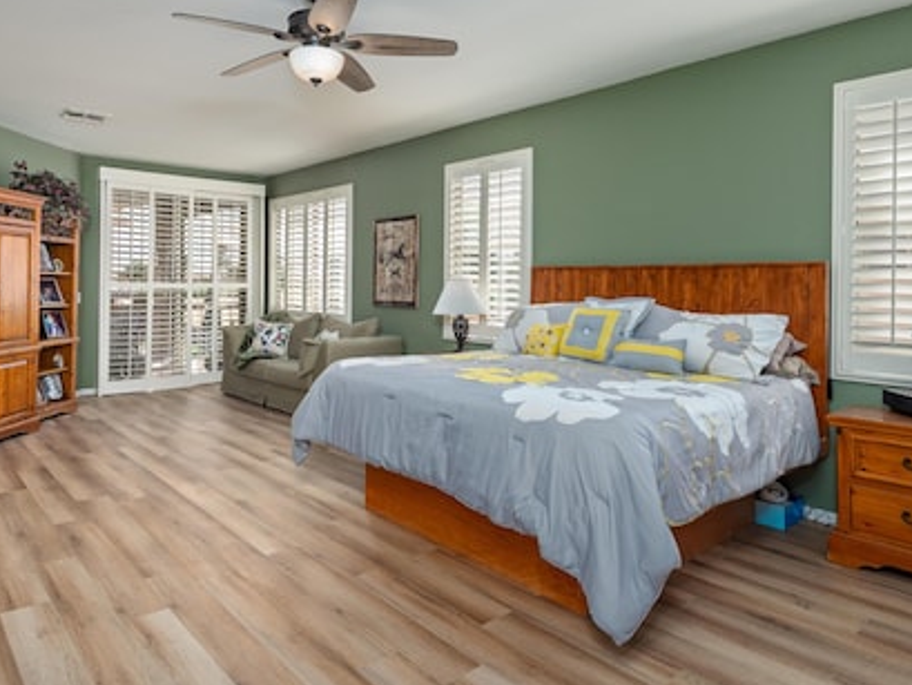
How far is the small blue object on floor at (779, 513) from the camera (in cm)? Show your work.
Endpoints: (753, 517), (805, 515)
Physical size: about 27.1 cm
Size in the image = sqrt((805 - 753)^2 + (517 - 515)^2) = 52 px
Focal length: about 640 px
Distance from the camera = focal length * physical size / size in the image = 640 * 27.1 / 52 = 333.5 cm
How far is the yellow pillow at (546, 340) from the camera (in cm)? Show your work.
Endpoints: (524, 338), (563, 338)
Physical size: about 24.0 cm
Size in the image = 563 - 524 = 39 px
Distance from the camera = focal length * physical size / size in the image = 640 * 24.0 / 39 = 393.8 cm
